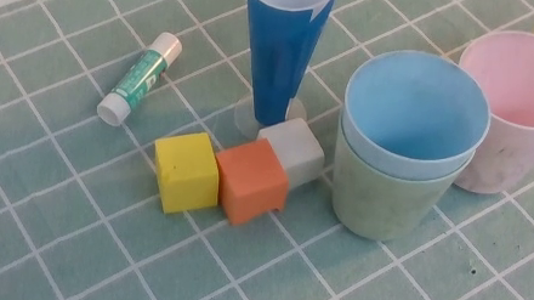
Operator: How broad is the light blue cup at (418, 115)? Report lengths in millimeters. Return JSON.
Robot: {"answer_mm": 76}
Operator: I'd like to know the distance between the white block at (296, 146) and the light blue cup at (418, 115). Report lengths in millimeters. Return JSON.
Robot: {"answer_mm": 76}
